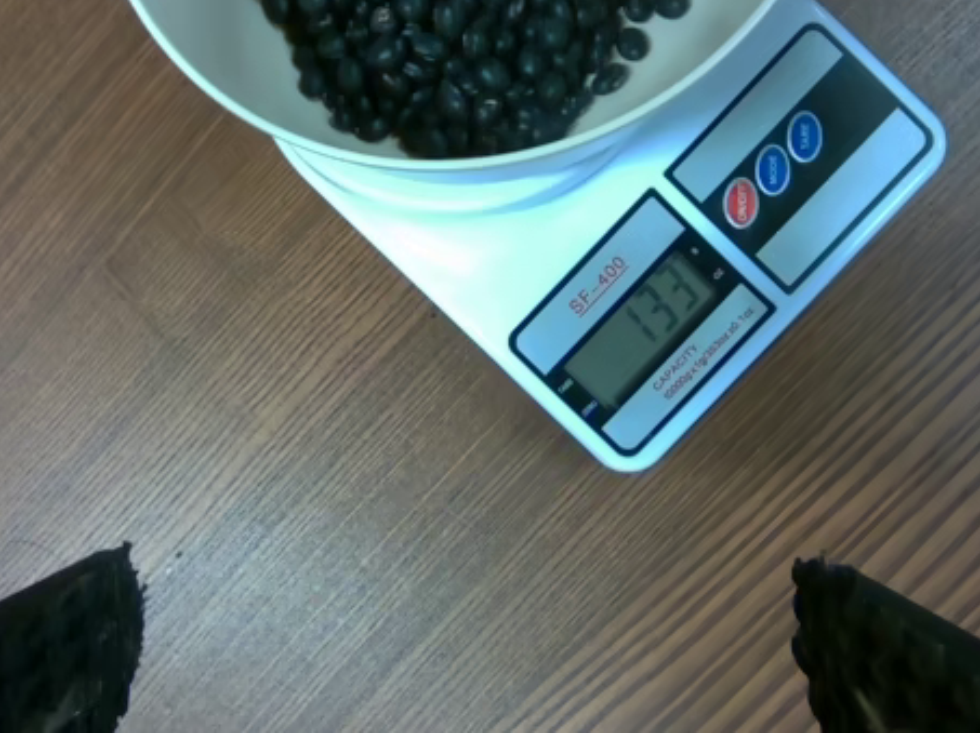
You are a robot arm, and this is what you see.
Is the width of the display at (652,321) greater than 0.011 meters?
yep
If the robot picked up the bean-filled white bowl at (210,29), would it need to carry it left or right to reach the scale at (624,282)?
right
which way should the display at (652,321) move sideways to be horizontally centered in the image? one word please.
left
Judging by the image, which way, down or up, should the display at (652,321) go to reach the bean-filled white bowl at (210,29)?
up
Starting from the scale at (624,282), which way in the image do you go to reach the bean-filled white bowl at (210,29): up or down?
up
